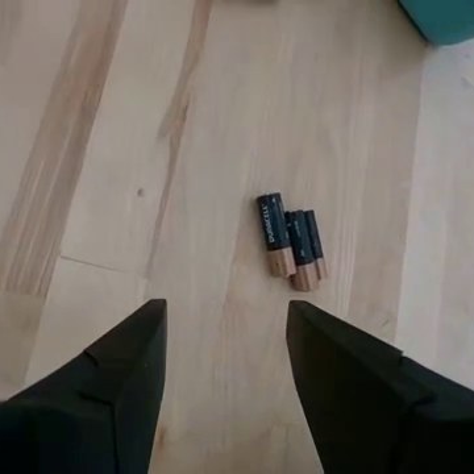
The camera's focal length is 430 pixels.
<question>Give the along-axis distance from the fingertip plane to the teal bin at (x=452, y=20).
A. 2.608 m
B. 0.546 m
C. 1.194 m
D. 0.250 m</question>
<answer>D</answer>
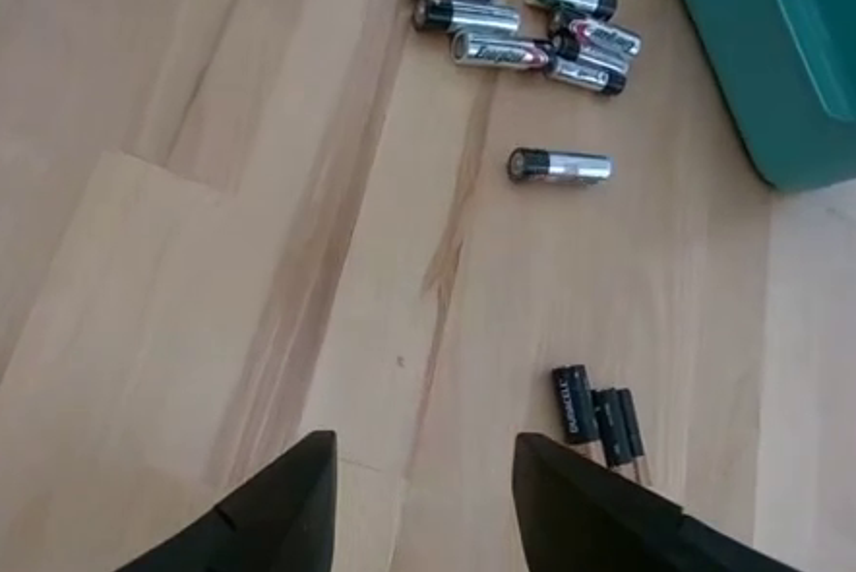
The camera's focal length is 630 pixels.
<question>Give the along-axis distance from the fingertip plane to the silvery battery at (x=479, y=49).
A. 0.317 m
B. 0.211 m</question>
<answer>B</answer>
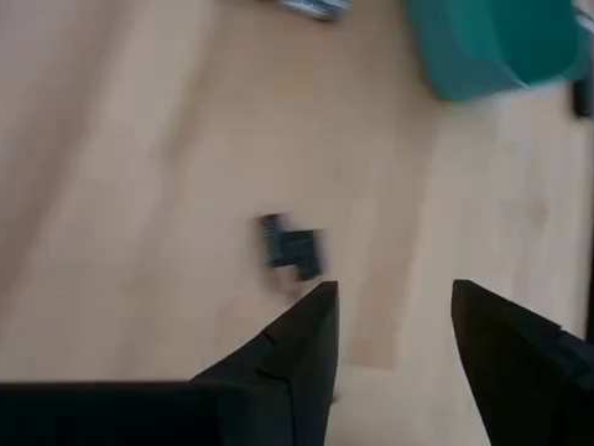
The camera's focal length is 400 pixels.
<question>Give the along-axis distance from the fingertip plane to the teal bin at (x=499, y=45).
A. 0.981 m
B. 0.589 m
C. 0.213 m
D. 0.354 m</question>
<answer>D</answer>
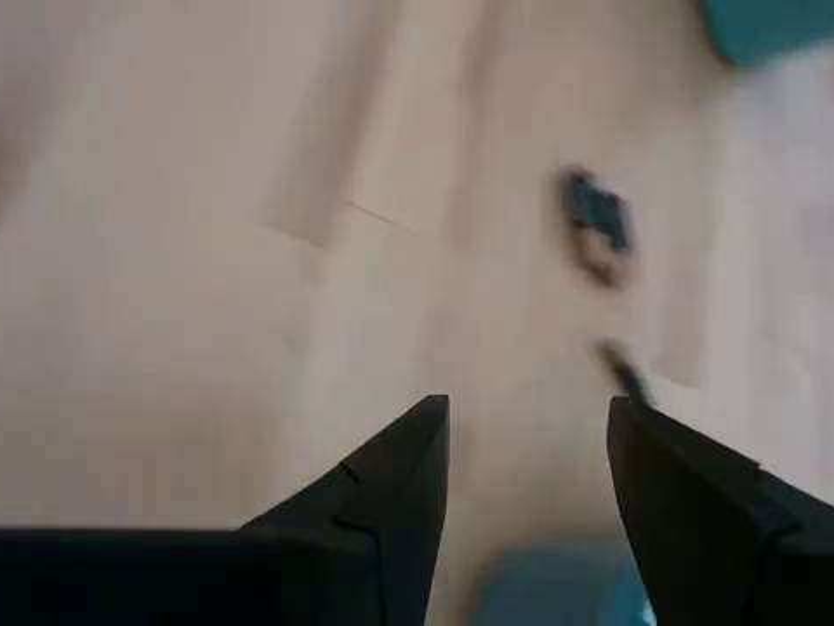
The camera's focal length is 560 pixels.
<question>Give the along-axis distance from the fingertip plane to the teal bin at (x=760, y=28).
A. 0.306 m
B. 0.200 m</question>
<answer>A</answer>
